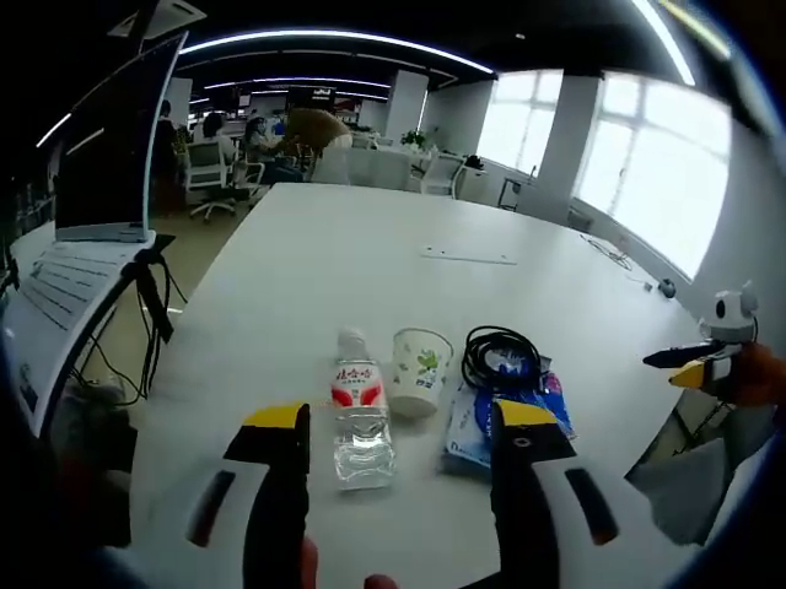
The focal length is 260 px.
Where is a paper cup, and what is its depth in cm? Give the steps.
Position in the image: (421, 350)
Edges: (393, 370), (444, 376)
Size in the image = sqrt((444 - 393)**2 + (376 - 370)**2) = 51 px
Actual size ~ 5.2 cm
Depth = focal length * actual size / size in the image = 260 * 5.2 / 51 = 26.5 cm
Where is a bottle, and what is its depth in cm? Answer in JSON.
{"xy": [364, 457], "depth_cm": 19.5}
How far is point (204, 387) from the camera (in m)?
0.22
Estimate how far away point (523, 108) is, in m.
2.92
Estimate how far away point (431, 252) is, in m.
0.60
